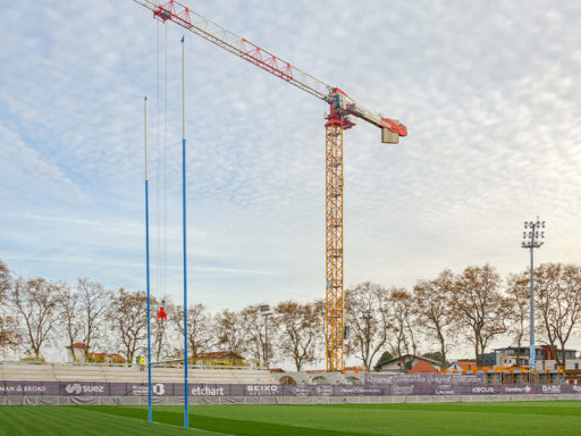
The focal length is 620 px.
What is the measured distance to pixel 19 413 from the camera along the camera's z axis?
94.9 ft

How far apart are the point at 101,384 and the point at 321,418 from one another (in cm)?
1927

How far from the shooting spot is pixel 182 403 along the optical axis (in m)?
43.2

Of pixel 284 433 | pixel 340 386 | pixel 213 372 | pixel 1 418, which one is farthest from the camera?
pixel 213 372

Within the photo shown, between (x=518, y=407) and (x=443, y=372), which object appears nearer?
(x=518, y=407)

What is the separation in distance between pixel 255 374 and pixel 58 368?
2038 centimetres

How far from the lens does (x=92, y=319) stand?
79628 mm

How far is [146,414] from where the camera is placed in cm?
2867

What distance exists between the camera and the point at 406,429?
21441 millimetres

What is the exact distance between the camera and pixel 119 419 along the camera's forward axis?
2503 centimetres

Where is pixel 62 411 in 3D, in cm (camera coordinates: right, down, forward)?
(-1126, 958, 3106)

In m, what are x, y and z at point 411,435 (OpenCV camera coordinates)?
(3.79, 6.81, 19.38)

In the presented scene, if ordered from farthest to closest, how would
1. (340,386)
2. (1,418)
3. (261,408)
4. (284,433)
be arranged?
(340,386) > (261,408) > (1,418) > (284,433)

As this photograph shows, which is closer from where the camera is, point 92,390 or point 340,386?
point 92,390

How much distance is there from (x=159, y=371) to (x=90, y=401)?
1895 cm

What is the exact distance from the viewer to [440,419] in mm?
26836

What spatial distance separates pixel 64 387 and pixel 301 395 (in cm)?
1719

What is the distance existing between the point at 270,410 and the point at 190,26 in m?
54.4

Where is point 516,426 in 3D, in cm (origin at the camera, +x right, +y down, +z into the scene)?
(827, 760, 2250)

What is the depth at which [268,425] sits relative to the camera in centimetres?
2367

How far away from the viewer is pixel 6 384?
3928 centimetres

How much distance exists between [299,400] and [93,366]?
69.6 ft
